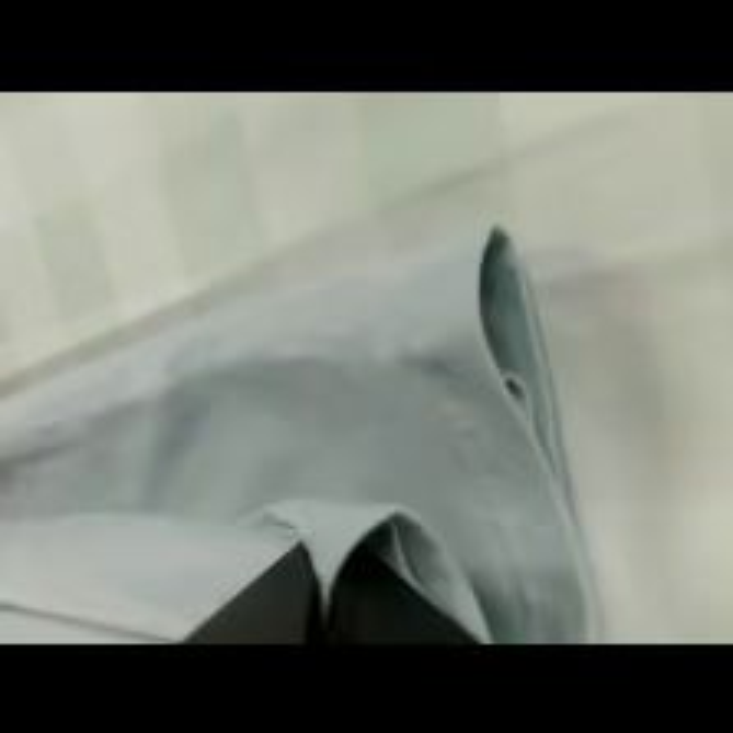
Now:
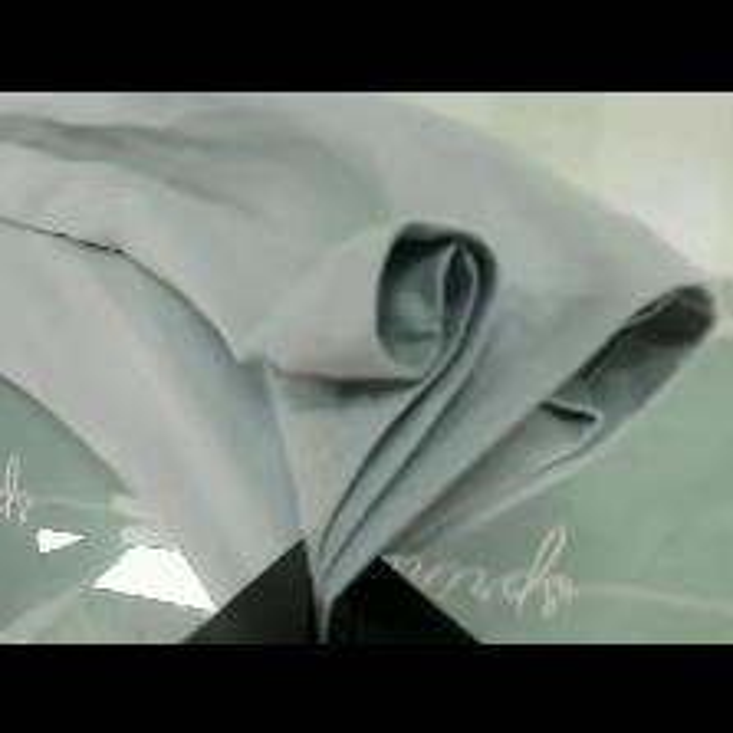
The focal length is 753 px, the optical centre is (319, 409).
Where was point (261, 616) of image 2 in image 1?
on the gripper
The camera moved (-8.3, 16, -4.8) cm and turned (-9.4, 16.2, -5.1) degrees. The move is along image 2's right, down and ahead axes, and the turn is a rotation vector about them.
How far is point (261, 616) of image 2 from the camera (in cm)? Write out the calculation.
In image 1: it moves with the camera, so can't triangulate
Depth ≈ 14.1 cm
